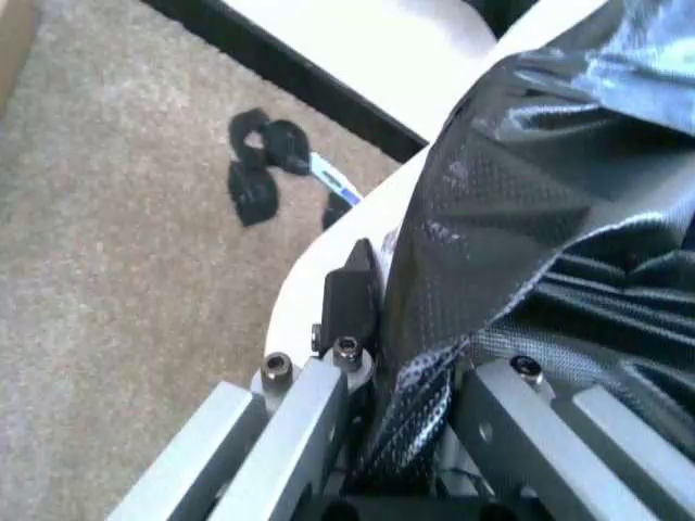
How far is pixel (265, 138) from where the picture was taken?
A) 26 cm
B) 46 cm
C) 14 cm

B)

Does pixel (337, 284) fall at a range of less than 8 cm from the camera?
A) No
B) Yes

A)

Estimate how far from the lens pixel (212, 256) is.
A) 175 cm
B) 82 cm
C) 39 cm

C)

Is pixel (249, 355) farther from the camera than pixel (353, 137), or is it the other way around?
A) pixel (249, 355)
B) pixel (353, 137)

B)

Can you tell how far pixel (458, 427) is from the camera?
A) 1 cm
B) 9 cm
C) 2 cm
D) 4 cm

B)

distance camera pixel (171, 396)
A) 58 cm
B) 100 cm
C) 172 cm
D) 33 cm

D)

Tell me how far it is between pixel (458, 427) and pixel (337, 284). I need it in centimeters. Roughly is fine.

5 cm

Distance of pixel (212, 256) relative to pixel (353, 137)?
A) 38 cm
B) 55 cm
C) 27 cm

C)

